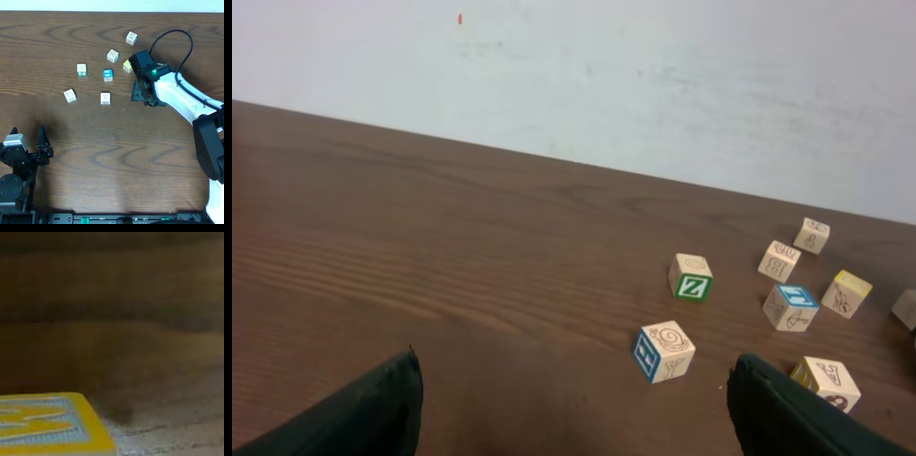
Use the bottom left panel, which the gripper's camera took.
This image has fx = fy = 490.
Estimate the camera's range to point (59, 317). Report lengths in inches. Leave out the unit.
4.3
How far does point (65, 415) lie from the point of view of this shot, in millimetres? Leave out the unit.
98
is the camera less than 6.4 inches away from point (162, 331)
Yes.
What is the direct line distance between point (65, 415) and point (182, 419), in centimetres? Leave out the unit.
3.4
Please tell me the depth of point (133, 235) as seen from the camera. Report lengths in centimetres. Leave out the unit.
10.9
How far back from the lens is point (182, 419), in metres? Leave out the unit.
0.122
